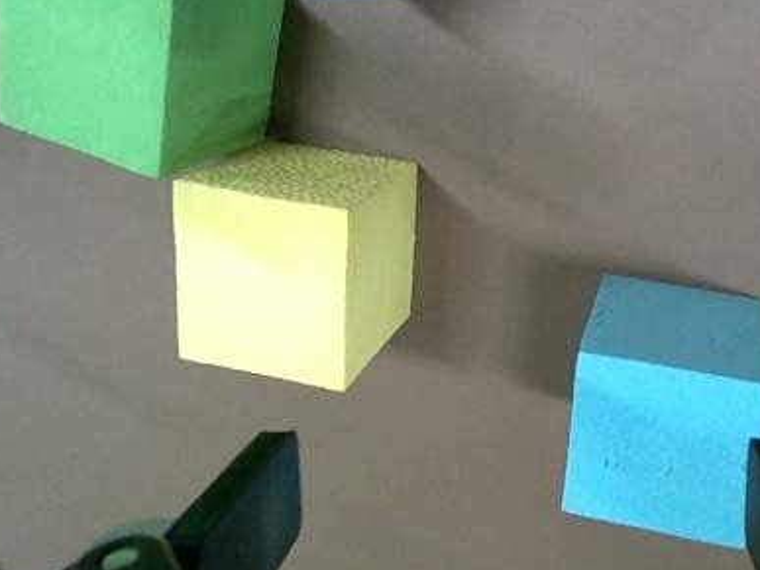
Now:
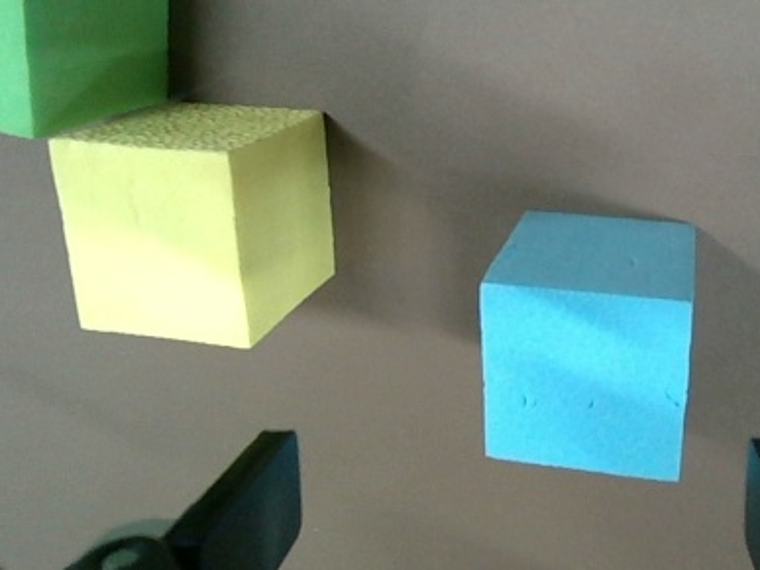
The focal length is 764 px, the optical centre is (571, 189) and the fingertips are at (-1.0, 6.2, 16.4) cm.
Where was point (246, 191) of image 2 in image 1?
[357, 245]
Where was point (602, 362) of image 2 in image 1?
[686, 433]
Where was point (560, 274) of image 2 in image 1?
[650, 347]
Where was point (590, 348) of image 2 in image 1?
[676, 420]
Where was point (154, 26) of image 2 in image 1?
[264, 71]
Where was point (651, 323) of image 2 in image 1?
[737, 402]
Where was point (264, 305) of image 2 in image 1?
[358, 350]
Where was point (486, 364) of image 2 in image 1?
[574, 426]
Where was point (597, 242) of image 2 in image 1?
[679, 314]
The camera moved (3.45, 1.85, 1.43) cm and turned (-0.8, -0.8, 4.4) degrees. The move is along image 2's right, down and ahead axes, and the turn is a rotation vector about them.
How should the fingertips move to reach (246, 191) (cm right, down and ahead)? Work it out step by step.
Same point in image 1: (357, 245)
Lens distortion: small
Without the rotation = (357, 245) rotated by (0.8, 0.8, -4.4) degrees = (373, 250)
Disparity in x = 373 - 246 = 127 px
Pixels from centre = 373 - 571 = -198 px
Depth = (focal length * move right - pixels from centre * move ahead) / disparity = (764 * 3.45 - (-198) * 1.43) / 127 = (2635.8 - (-283.14)) / 127 = 2918.94 / 127 = 23.0 cm
Right of the camera = (x - centre x) * depth / focal length = (246 - 571) * 23.0 / 764 = -9.8 cm
Down from the camera = (y - centre y) * depth / focal length = (191 - 189) * 23.0 / 764 = 0.1 cm
From the fingertips = (right, down, depth) - fingertips = (-9.8, 0.1, 23.0) - (-1.0, 6.2, 16.4) = (-8.8, -6.1, 6.6) cm
Between the fingers? no
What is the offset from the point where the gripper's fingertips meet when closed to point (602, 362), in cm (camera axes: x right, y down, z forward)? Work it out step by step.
Same point in image 1: (686, 433)
Lens distortion: small
Without the rotation = (686, 433) rotated by (0.8, 0.8, -4.4) degrees = (714, 412)
Disparity in x = 714 - 602 = 112 px
Pixels from centre = 714 - 571 = 143 px
Depth = (focal length * move right - pixels from centre * move ahead) / disparity = (764 * 3.45 - 143 * 1.43) / 112 = (2635.8 - 204.49) / 112 = 2431.31 / 112 = 21.7 cm
Right of the camera = (x - centre x) * depth / focal length = (602 - 571) * 21.7 / 764 = 0.9 cm
Down from the camera = (y - centre y) * depth / focal length = (362 - 189) * 21.7 / 764 = 4.9 cm
From the fingertips = (right, down, depth) - fingertips = (0.9, 4.9, 21.7) - (-1.0, 6.2, 16.4) = (1.9, -1.3, 5.3) cm
Between the fingers? no
